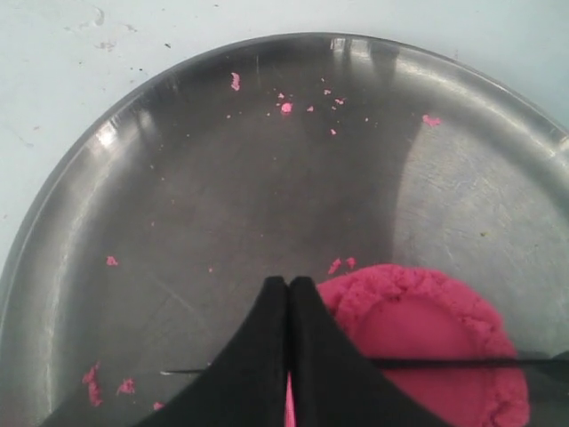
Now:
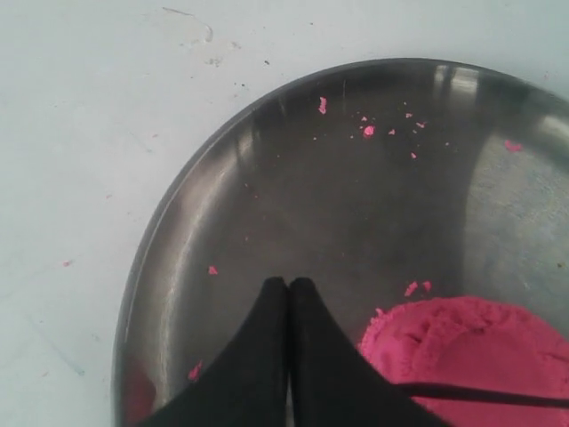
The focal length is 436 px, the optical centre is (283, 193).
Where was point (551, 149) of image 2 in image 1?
[468, 121]
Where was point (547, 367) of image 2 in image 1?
[466, 330]
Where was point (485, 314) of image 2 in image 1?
[399, 280]
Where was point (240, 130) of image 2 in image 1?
[140, 105]
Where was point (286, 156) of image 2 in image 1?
[197, 134]
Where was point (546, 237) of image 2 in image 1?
[467, 207]
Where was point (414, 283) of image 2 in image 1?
[338, 260]
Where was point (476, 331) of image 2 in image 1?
[392, 299]
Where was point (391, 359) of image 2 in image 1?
hidden
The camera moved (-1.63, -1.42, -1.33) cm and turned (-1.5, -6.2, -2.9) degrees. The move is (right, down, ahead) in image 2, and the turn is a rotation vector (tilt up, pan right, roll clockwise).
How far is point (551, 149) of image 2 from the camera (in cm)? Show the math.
Same point in image 1: (468, 121)
Lens distortion: small
Without the rotation = (468, 121) rotated by (1.5, 6.2, 2.9) degrees = (532, 116)
Disparity in y = 116 - 149 = -33 px
Pixels from centre = 116 - 193 = -77 px
Depth = (focal length × move down - pixels from centre × move ahead) / disparity = (436 × (-1.42) - (-77) × (-1.33)) / (-33) = (-619.12 - 102.41) / (-33) = -721.53 / (-33) = 21.9 cm
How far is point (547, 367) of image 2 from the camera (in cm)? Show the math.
Same point in image 1: (466, 330)
Lens distortion: small
Without the rotation = (466, 330) rotated by (1.5, 6.2, 2.9) degrees = (515, 335)
Disparity in x = 515 - 547 = -32 px
Pixels from centre = 515 - 283 = 232 px
Depth = (focal length × move right - pixels from centre × move ahead) / disparity = (436 × (-1.63) - 232 × (-1.33)) / (-32) = (-710.68 - (-308.56)) / (-32) = -402.12 / (-32) = 12.6 cm
